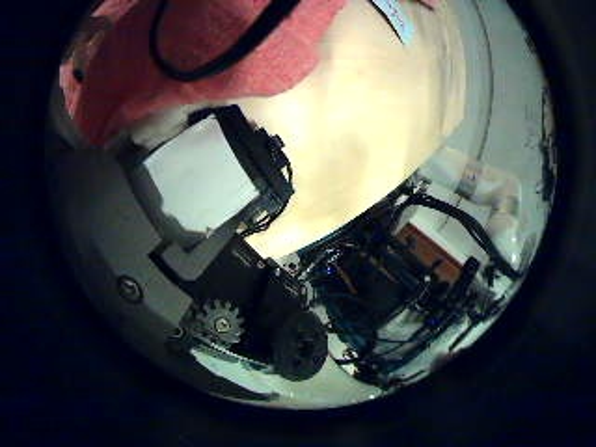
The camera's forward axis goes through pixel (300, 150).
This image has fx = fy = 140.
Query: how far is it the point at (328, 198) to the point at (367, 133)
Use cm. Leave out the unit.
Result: 6.4
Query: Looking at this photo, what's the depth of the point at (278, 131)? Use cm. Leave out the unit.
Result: 7.8
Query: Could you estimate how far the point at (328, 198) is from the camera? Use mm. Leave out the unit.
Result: 117
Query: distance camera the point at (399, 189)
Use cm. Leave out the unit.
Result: 29.8
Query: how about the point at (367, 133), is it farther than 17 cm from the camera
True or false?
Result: False.
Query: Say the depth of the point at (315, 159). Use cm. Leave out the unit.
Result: 9.6
